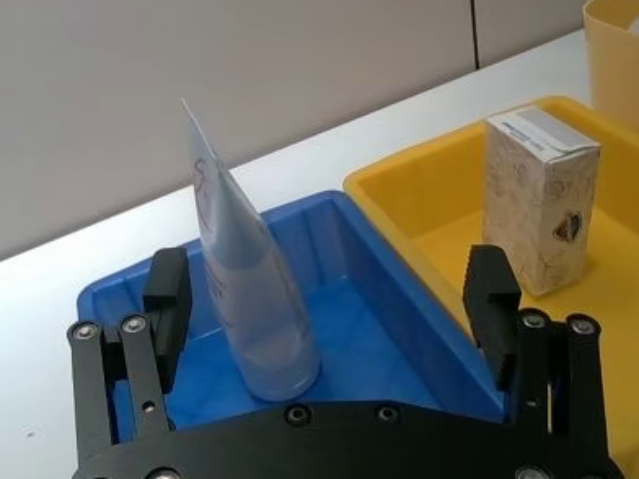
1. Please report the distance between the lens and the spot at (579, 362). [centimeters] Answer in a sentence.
The z-distance from the camera to the spot at (579, 362) is 15.0 cm.
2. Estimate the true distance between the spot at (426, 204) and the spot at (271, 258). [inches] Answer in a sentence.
The distance separating the spot at (426, 204) and the spot at (271, 258) is roughly 7.6 in.
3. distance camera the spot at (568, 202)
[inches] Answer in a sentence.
In camera coordinates, the spot at (568, 202) has a depth of 14.3 in.
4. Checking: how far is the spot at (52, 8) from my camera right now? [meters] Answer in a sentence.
From where the picture was taken, the spot at (52, 8) is about 0.446 m away.
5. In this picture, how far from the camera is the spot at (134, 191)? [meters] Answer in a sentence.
In this image, the depth of the spot at (134, 191) is roughly 0.562 m.
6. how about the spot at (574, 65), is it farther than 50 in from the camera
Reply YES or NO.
NO
